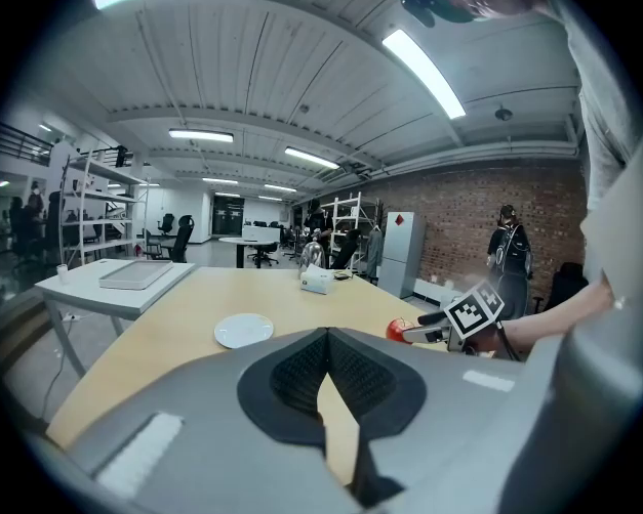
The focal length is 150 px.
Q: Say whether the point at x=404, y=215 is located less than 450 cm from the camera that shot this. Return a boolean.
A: true
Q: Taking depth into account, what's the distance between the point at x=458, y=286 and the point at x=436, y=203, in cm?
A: 149.8
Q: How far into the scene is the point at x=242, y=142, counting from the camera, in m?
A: 2.723
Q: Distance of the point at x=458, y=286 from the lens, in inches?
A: 79.6
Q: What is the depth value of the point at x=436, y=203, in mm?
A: 2306
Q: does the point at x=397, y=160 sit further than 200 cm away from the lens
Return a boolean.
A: true
